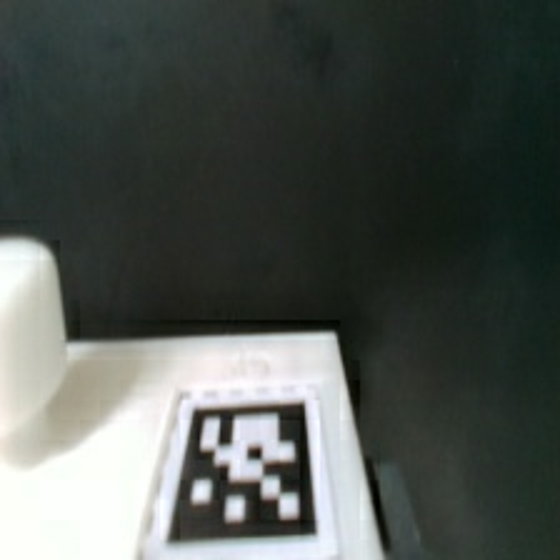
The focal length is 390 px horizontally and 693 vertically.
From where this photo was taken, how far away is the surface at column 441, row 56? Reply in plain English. Looking through the camera, the surface at column 441, row 56 is about 8.6cm away.
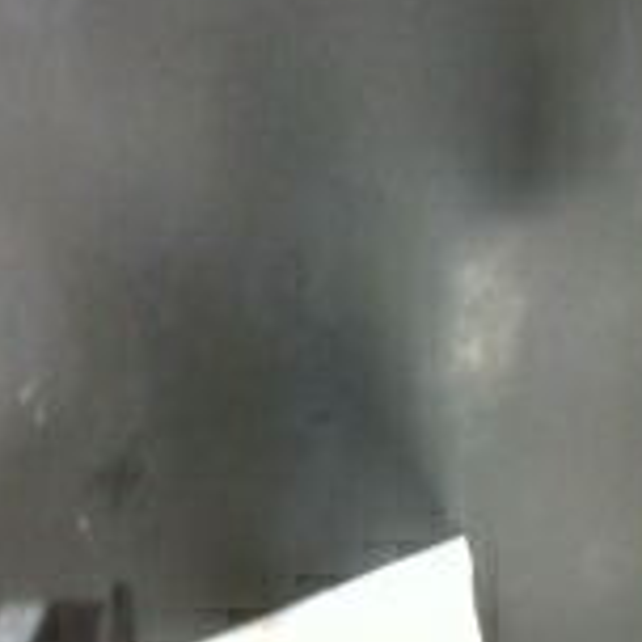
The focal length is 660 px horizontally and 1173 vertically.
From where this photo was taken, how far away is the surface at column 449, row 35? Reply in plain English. Looking through the camera, the surface at column 449, row 35 is about 9.4cm away.
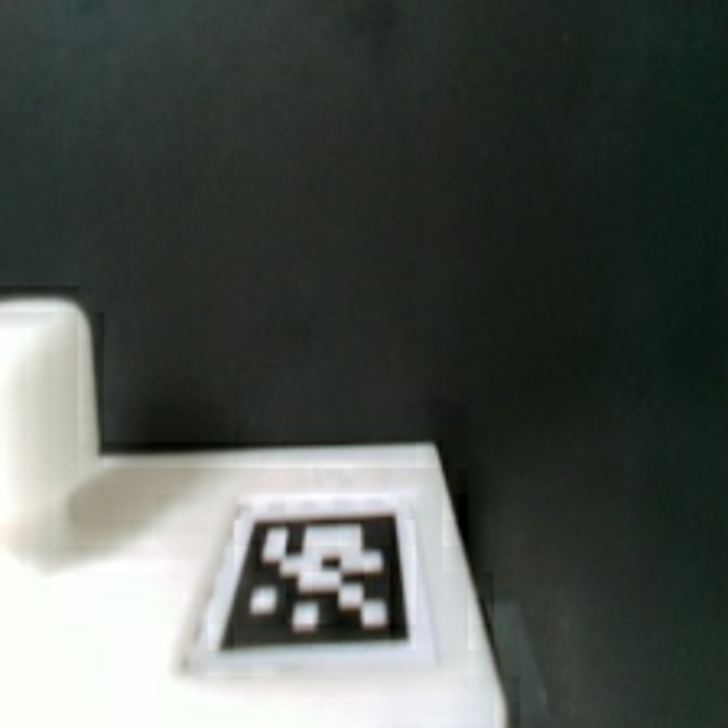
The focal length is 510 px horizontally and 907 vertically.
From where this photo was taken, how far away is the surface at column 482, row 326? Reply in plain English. Looking through the camera, the surface at column 482, row 326 is about 8.9cm away.
